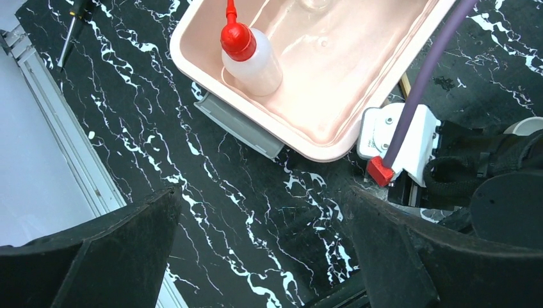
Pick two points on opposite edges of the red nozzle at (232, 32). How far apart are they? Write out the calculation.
Real size ≈ 2.9 cm
Opposite edges: (220, 39), (246, 25)
Size in the image = √((246 − 220)² + (39 − 25)²) = 30 px
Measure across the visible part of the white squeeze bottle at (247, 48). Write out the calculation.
Real size ≈ 5.7 cm
Opposite edges: (226, 68), (264, 34)
Size in the image = √((264 − 226)² + (68 − 34)²) = 51 px
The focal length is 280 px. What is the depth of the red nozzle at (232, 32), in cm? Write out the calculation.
Depth = focal length × real size ÷ size in the image = 280 × 2.9 ÷ 30 = 27.1 cm
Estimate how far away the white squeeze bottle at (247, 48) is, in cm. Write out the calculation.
Depth = focal length × real size ÷ size in the image = 280 × 5.7 ÷ 51 = 31.3 cm
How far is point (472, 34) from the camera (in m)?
0.36
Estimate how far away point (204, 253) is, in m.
0.42
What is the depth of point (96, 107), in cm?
47.0
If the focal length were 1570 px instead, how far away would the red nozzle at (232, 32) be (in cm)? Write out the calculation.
Depth = focal length × real size ÷ size in the image = 1570 × 2.9 ÷ 30 = 151.8 cm
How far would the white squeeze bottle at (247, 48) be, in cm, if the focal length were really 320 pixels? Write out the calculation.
Depth = focal length × real size ÷ size in the image = 320 × 5.7 ÷ 51 = 35.8 cm
